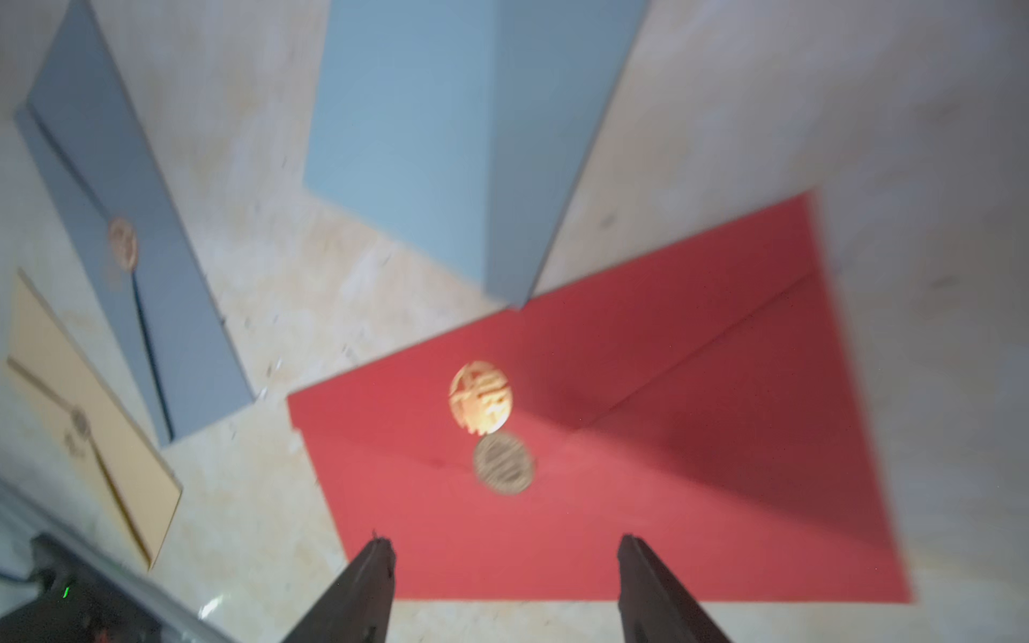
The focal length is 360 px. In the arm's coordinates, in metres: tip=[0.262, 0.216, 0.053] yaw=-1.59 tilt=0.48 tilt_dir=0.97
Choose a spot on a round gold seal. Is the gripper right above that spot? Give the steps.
Round gold seal: at (480, 389)
Going straight down, the gripper lands at: (555, 465)
Gap right in the image: about -0.030 m
Gap up in the image: about 0.022 m
Image right, in the arm's axes = (cos(yaw), sin(yaw)) = (cos(-1.59), sin(-1.59)) = (-0.019, -1.000)
Image up, in the arm's axes = (-sin(yaw), cos(yaw)) = (1.000, -0.019)
Move = gap right * image right + gap up * image up = -0.030 * (-0.019, -1.000) + 0.022 * (1.000, -0.019) = (0.023, 0.030) m
Target = tip + move = (0.262, 0.216) + (0.023, 0.030) = (0.285, 0.246) m
Length of the move = sqrt(0.023^2 + 0.030^2) = 0.038 m
Lined up (within 0.02 m)? 0.038 >= 0.02, so no
